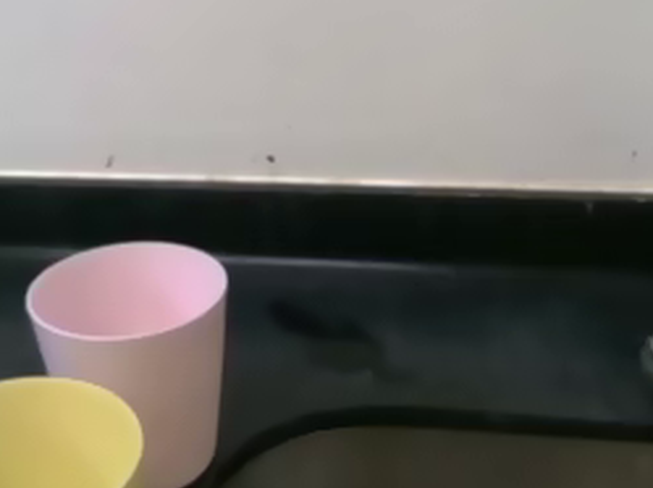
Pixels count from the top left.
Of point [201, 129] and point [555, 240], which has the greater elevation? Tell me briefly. It's point [201, 129].
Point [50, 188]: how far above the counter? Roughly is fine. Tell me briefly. Its height is 2 inches.
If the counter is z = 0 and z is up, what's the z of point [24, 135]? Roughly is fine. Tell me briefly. Its height is 3 inches.
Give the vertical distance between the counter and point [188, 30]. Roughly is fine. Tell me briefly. Its height is 5 inches.
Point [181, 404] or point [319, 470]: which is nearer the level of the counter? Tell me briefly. It's point [319, 470].
